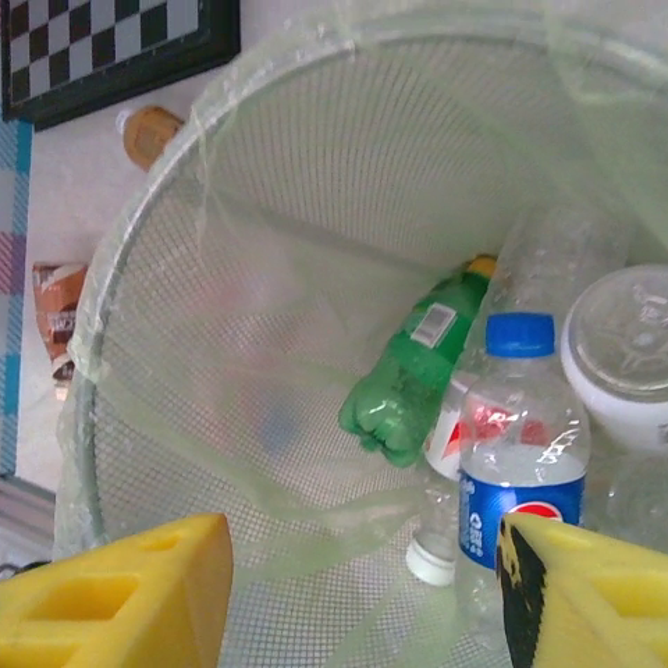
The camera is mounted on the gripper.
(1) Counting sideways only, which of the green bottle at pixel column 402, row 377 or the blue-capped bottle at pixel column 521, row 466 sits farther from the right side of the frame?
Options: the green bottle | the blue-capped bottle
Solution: the green bottle
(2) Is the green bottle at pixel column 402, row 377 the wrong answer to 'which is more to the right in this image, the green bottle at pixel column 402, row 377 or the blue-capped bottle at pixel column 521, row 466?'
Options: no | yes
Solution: yes
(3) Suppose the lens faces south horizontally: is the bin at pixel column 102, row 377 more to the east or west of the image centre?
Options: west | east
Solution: east
